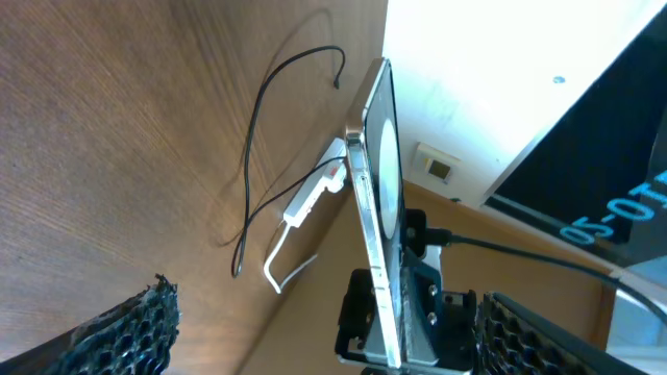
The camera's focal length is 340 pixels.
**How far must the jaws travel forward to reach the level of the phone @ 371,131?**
approximately 0.05 m

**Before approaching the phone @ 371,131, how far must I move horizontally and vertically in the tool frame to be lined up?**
0.01 m to the right, then 0.04 m up

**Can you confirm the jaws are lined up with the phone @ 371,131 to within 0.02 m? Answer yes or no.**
no

